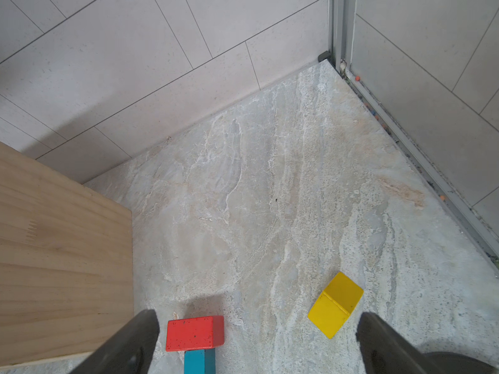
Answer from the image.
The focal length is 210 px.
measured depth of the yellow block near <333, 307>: 20 centimeters
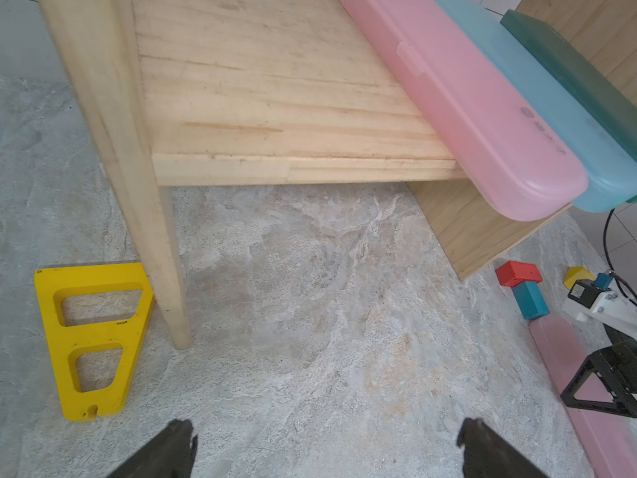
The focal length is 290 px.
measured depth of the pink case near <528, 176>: 15 centimeters
